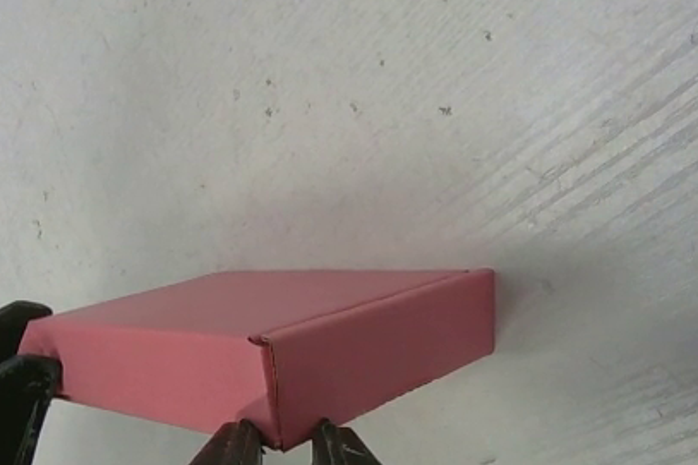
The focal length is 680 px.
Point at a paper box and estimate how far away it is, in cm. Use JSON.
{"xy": [275, 349], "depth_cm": 13.1}
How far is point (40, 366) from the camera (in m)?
0.21
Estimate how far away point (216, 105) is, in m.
0.25
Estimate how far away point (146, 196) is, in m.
0.30
